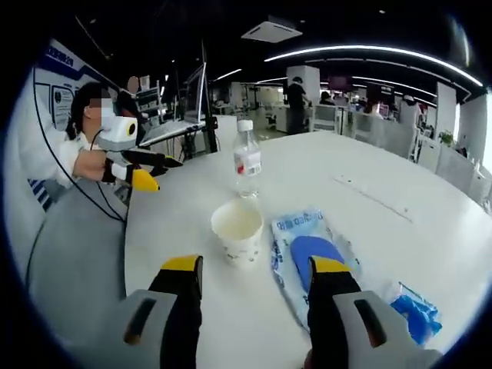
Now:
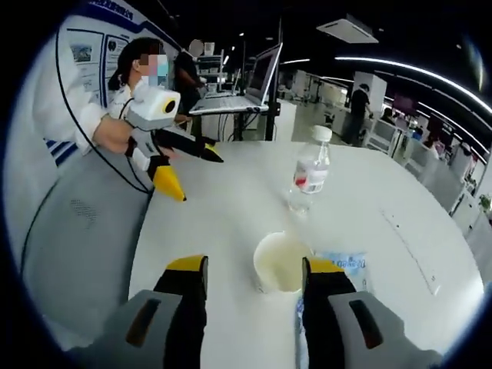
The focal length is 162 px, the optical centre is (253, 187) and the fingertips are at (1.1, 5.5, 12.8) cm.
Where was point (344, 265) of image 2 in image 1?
[301, 222]
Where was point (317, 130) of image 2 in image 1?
[241, 123]
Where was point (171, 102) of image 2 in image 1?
[132, 125]
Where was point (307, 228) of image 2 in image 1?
[260, 205]
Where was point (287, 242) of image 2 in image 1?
[240, 214]
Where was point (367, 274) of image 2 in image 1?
[328, 224]
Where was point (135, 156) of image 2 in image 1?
[114, 169]
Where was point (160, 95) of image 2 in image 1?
[123, 121]
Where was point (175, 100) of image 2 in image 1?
[135, 123]
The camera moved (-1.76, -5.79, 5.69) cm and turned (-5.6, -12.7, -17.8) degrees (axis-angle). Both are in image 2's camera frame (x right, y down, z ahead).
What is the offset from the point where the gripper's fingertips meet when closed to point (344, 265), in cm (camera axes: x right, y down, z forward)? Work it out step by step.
Match in image 1: (301, 222)
Lens distortion: too large to triangulate
Depth ≈ 20.8 cm
Right of the camera ≈ 14.5 cm
Down from the camera ≈ 12.6 cm
Offset = (right, down, depth) - fingertips = (14.5, 12.6, 20.8) - (1.1, 5.5, 12.8) = (13.4, 7.1, 8.0) cm
Would the fingertips close on that exact spot? no
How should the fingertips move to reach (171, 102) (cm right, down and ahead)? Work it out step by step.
Match in image 1: (132, 125)
Lens distortion: too large to triangulate
Depth ≈ 19.5 cm
Right of the camera ≈ -12.3 cm
Down from the camera ≈ -12.6 cm
Offset = (right, down, depth) - fingertips = (-12.3, -12.6, 19.5) - (1.1, 5.5, 12.8) = (-13.4, -18.1, 6.7) cm
Would the fingertips close on that exact spot? no
